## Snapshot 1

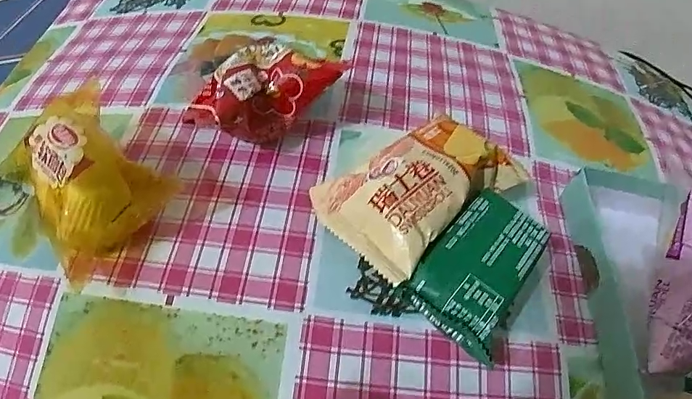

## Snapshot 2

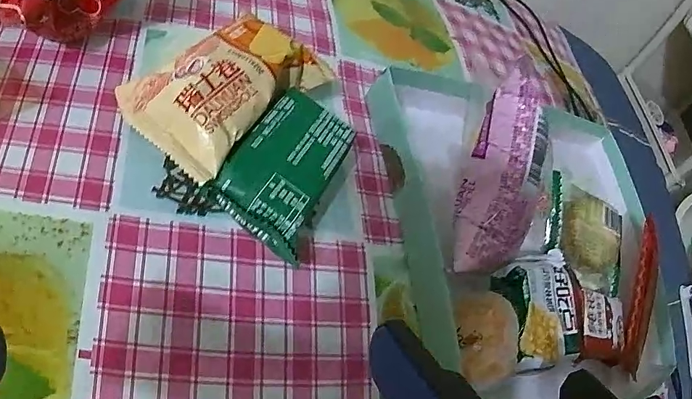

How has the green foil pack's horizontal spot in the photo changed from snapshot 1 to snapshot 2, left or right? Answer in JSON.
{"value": "left"}
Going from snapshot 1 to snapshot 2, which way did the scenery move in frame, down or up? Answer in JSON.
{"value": "up"}
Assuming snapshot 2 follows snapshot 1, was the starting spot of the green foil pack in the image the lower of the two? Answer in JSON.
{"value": "yes"}
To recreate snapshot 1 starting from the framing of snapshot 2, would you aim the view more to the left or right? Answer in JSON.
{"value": "left"}
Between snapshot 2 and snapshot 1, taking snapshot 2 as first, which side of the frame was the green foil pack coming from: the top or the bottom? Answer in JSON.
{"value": "the top"}
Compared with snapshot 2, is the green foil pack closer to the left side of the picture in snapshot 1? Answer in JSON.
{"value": "no"}
